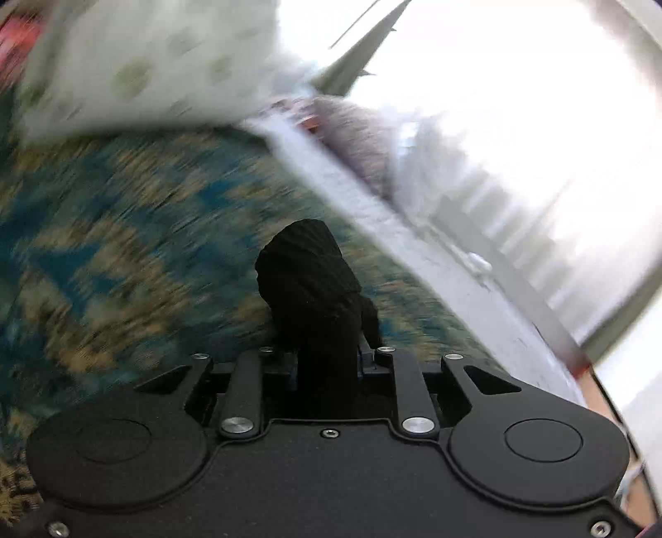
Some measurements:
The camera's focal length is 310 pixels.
pixel column 408, row 217 depth: 98.1 centimetres.
far object pixel column 538, row 51 vs pixel column 106, row 143: Pixel column 538, row 51.
camera depth of pixel column 116, row 342: 12.8 centimetres.
range to pixel column 386, row 66: 147.0 centimetres.
